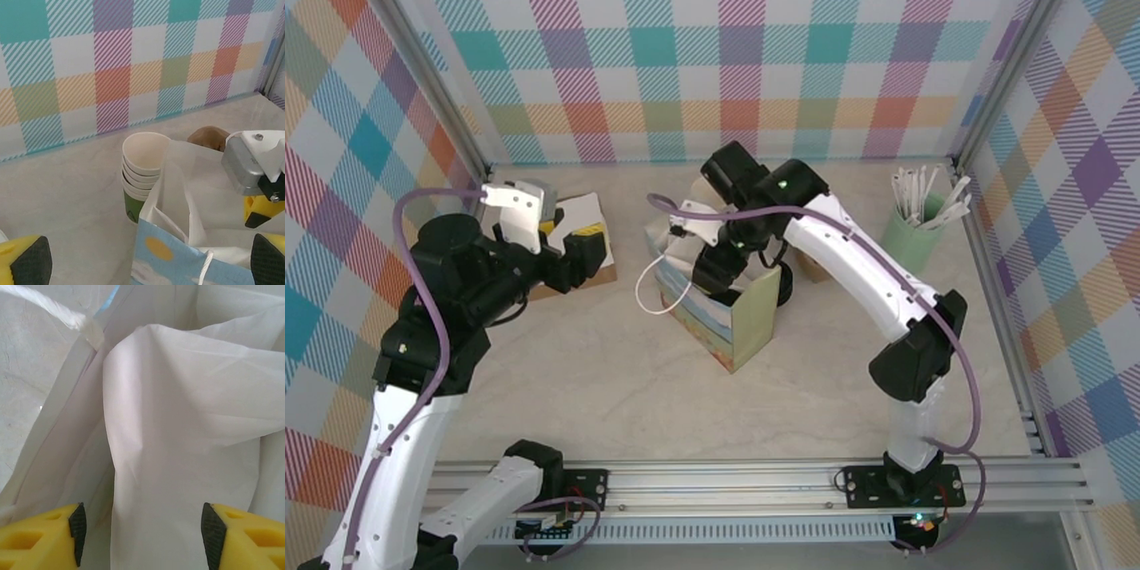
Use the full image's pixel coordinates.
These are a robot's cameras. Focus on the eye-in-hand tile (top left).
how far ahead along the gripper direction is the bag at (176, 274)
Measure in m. approximately 0.135m
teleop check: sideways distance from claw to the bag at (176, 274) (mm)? right by 26mm
